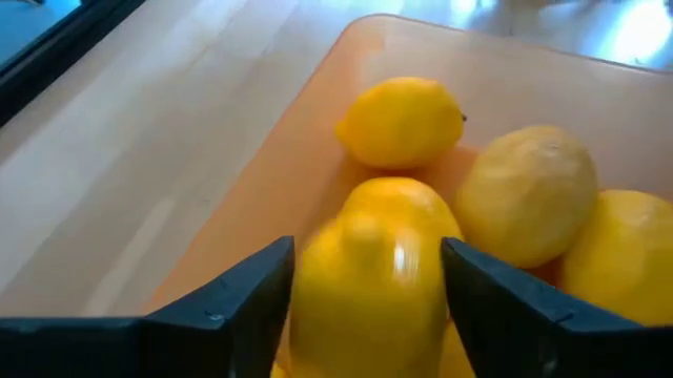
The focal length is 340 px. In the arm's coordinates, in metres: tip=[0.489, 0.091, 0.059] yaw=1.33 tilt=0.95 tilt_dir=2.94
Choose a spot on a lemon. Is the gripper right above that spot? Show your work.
Lemon: at (367, 278)
Going straight down, the gripper lands at: (370, 251)
Offset right in the image ≈ -0.002 m
Offset up in the image ≈ -0.015 m
Image right, in the arm's axes = (cos(yaw), sin(yaw)) = (cos(1.33), sin(1.33)) = (0.238, 0.971)
Image up, in the arm's axes = (-sin(yaw), cos(yaw)) = (-0.971, 0.238)
Move = offset right × image right + offset up × image up = -0.002 × (0.238, 0.971) + (-0.015) × (-0.971, 0.238) = (0.014, -0.006) m
New position = tip + move = (0.489, 0.091) + (0.014, -0.006) = (0.503, 0.085) m
Length of the move = √(0.014² + (-0.006)²) = 0.015 m
Lined up (within 0.02 m)? 0.015 < 0.02, so yes
